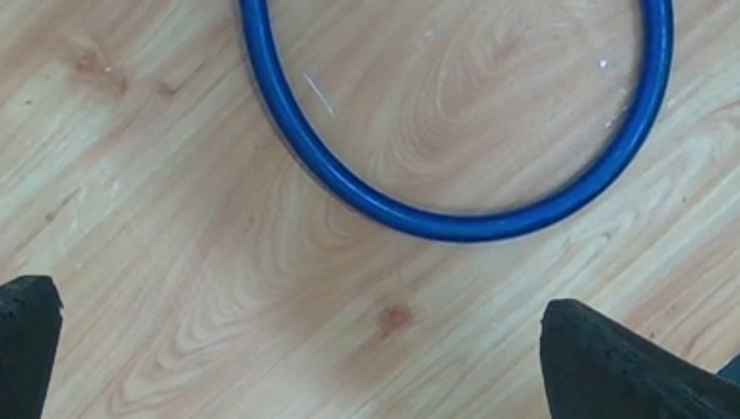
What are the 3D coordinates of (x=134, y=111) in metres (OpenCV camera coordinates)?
(-0.103, -0.043, 0.359)

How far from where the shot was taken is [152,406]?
14.69 inches

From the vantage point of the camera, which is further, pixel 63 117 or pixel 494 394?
pixel 494 394

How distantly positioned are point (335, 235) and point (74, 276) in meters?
0.117

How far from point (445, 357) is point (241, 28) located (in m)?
0.171

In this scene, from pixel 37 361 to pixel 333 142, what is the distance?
0.781ft

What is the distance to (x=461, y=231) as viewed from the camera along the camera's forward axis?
0.365 meters

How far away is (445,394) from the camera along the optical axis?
382mm

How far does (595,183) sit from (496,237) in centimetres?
4.8

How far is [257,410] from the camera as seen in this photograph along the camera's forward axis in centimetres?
37.7

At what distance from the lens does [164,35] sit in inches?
14.04

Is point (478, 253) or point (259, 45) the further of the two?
point (478, 253)

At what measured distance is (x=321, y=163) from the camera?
0.357 m

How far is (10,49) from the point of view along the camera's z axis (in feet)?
1.155

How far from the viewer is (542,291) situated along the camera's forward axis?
380 millimetres

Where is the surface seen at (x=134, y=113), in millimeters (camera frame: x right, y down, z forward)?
(-103, -42, 359)

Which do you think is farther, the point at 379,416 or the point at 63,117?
the point at 379,416

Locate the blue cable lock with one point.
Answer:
(657, 18)
